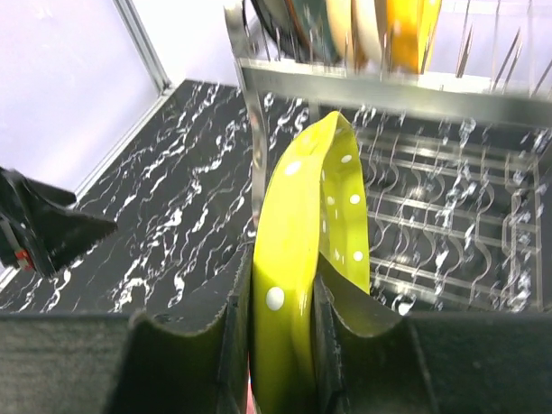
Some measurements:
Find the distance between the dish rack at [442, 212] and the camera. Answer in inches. 24.1 inches.
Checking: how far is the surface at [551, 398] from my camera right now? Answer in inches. 1.1 inches.
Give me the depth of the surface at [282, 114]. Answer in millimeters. 828 millimeters.
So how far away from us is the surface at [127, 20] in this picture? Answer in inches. 33.3 inches.
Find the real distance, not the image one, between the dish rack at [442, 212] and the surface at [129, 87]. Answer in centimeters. 80.1 centimeters.
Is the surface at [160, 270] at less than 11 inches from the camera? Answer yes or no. No.
